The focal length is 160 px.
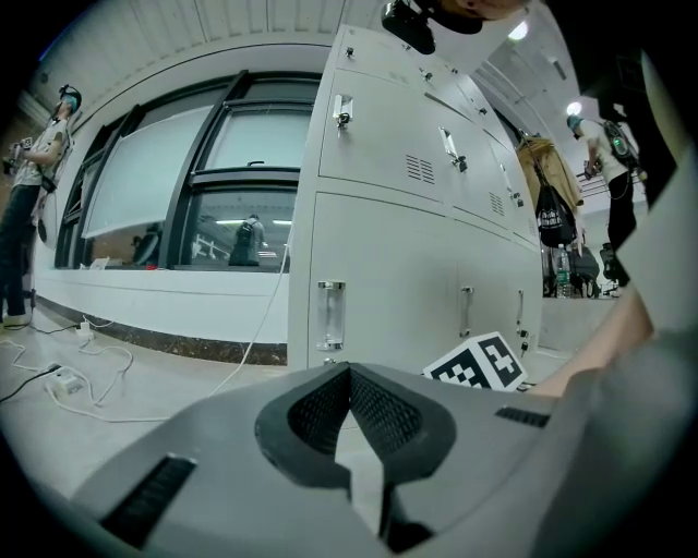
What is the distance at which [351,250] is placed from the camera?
0.854 ft

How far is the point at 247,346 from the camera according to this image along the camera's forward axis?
22.51 inches

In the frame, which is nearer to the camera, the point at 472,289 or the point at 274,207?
the point at 472,289

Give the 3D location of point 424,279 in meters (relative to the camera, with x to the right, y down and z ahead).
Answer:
(0.142, -0.003, 0.289)

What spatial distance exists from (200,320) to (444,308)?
0.842 m

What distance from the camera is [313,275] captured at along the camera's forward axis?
0.246 m

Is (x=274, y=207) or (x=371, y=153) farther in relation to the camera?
(x=274, y=207)

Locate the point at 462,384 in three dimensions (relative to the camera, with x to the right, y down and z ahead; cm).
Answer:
(10.9, 9.8, 12.3)

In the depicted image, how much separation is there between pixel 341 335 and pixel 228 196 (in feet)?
4.165

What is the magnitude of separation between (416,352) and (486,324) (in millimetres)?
224

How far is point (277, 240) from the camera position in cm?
100.2

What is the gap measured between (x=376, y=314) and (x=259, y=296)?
0.528 meters

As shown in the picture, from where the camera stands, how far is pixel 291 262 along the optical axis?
0.785ft

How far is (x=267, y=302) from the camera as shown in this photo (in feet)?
2.008

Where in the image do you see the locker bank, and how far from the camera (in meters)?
(402, 250), 0.281 meters

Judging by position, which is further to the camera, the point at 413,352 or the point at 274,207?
the point at 274,207

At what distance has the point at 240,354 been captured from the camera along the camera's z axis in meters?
0.562

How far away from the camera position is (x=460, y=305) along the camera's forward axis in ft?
1.014
